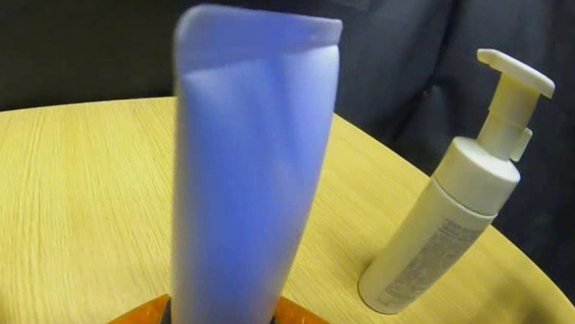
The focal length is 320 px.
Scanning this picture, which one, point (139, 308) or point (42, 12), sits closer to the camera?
point (139, 308)

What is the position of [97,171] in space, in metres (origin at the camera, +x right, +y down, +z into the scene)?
(-0.155, 0.009, 0.222)

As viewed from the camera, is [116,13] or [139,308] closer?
[139,308]

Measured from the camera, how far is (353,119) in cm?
61.0

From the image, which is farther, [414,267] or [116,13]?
[116,13]

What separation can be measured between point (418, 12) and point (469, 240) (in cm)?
57.1

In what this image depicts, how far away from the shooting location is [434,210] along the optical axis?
0.450 ft

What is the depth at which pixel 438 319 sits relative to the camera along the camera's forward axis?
190 millimetres

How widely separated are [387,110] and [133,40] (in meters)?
0.517

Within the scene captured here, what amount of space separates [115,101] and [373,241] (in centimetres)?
33.4

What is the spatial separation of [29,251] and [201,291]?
0.149m

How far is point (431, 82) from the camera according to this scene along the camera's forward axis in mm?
637

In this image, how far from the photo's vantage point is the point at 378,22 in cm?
50.6

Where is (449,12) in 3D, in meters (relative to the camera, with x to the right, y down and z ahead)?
(0.381, -0.366, 0.551)

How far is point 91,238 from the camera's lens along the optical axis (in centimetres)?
16.6

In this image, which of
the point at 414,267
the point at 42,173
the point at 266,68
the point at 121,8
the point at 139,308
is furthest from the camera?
the point at 121,8

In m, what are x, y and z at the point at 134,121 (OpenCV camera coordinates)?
(-0.165, -0.051, 0.306)

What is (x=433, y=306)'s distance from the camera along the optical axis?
0.200m

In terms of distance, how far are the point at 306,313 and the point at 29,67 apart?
0.364 meters

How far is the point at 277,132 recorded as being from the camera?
6.2cm

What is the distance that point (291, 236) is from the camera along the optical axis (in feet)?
0.259

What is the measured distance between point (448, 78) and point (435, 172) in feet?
1.922

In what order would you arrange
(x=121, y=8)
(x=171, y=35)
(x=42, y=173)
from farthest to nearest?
(x=171, y=35), (x=121, y=8), (x=42, y=173)
